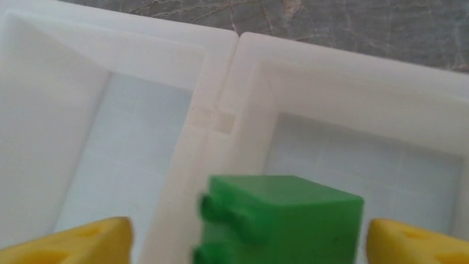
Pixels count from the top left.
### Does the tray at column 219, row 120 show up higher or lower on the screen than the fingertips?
higher

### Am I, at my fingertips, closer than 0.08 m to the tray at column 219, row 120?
yep

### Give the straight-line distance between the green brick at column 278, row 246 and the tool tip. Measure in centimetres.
roughly 1.5 cm

